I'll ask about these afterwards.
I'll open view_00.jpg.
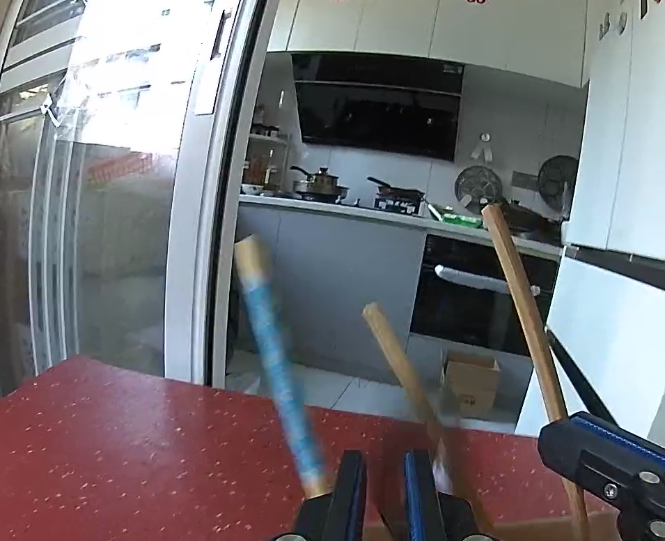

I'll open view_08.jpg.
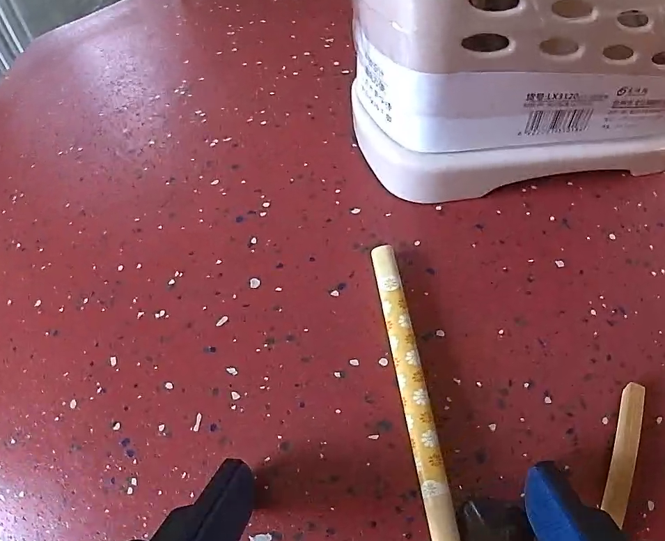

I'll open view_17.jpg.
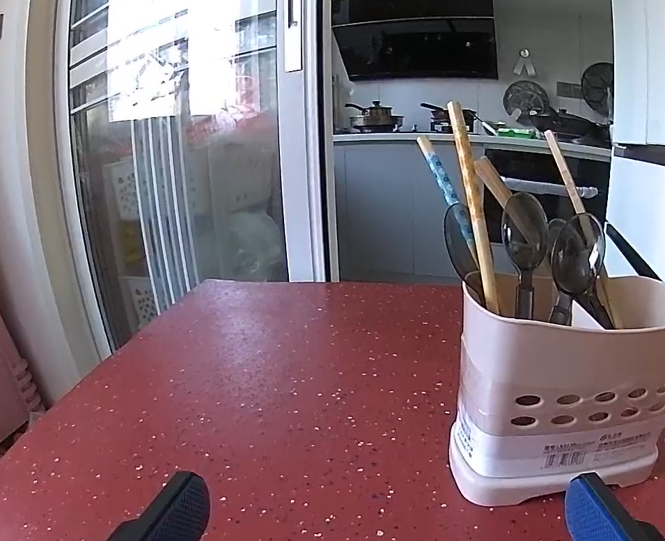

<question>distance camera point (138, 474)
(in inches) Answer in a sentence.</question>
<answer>The depth is 11 inches.</answer>
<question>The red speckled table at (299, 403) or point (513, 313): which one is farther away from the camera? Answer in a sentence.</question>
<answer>The red speckled table at (299, 403) is more distant.</answer>
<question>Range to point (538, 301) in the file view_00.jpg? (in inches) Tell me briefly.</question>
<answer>About 66 inches from the camera.</answer>
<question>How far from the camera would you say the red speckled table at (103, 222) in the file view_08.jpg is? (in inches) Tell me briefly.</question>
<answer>Roughly 7 inches.</answer>
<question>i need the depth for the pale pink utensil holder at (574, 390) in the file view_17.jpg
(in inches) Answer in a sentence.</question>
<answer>I'd estimate 8 inches.</answer>
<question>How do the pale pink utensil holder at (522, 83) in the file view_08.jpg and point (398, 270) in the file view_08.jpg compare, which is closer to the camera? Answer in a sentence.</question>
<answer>The pale pink utensil holder at (522, 83) in the file view_08.jpg is nearer.</answer>
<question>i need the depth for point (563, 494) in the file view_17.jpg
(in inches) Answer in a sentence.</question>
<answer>That's 9 inches.</answer>
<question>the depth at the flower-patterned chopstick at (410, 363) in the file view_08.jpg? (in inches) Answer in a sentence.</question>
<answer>I'd estimate 5 inches.</answer>
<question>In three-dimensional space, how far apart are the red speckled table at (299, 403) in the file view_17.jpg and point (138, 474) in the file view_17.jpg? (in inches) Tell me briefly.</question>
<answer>Around 6 inches.</answer>
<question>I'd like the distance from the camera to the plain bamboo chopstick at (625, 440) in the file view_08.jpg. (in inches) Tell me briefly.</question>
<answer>About 4 inches.</answer>
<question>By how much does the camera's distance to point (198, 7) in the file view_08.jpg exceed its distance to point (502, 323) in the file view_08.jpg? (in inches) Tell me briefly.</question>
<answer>Around 7 inches deeper.</answer>
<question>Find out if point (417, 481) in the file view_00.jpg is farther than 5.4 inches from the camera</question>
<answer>No</answer>
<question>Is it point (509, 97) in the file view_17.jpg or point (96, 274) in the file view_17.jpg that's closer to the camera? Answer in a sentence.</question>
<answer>Pretty sure it's point (96, 274) in the file view_17.jpg.</answer>
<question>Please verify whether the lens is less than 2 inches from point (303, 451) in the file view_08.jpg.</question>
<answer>No</answer>
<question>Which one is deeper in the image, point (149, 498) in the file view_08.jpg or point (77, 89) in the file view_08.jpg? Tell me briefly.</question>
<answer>Point (77, 89) in the file view_08.jpg, by depth.</answer>
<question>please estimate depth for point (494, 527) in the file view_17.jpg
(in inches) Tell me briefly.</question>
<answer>About 8 inches from the camera.</answer>
